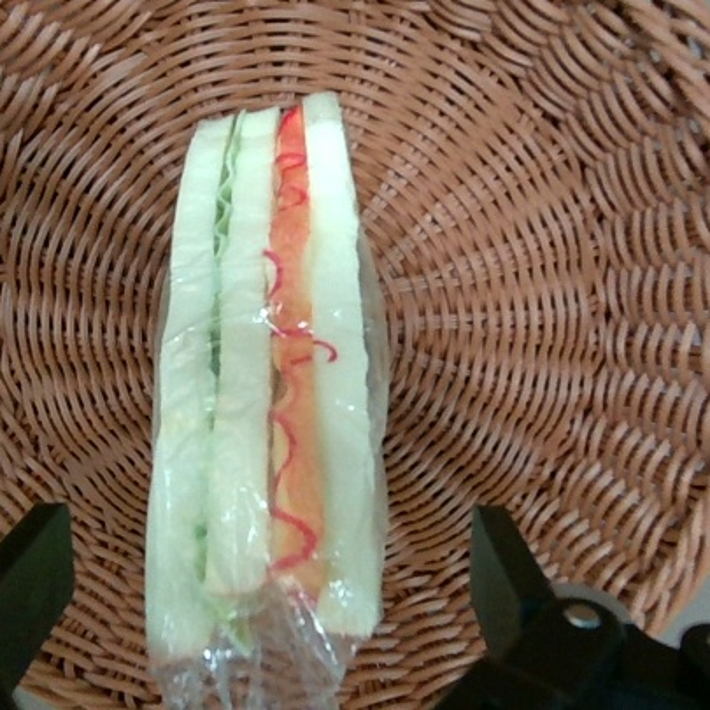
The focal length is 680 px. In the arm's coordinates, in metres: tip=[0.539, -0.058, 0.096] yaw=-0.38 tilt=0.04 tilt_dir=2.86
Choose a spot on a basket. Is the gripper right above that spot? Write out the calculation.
Basket: pixel (605, 221)
Where the gripper would land: (276, 516)
Offset right in the image ≈ 0.105 m
Offset up in the image ≈ 0.066 m
Image right, in the arm's axes = (cos(yaw), sin(yaw)) = (cos(-0.38), sin(-0.38)) = (0.929, -0.371)
Image up, in the arm's axes = (-sin(yaw), cos(yaw)) = (0.371, 0.929)
Move = offset right * image right + offset up * image up = 0.105 * (0.929, -0.371) + 0.066 * (0.371, 0.929) = (0.122, 0.022) m
Target = tip + move = (0.539, -0.058) + (0.122, 0.022) = (0.661, -0.036) m
Length of the move = sqrt(0.122^2 + 0.022^2) = 0.124 m
Lined up (within 0.02 m)? 0.124 >= 0.02, so no
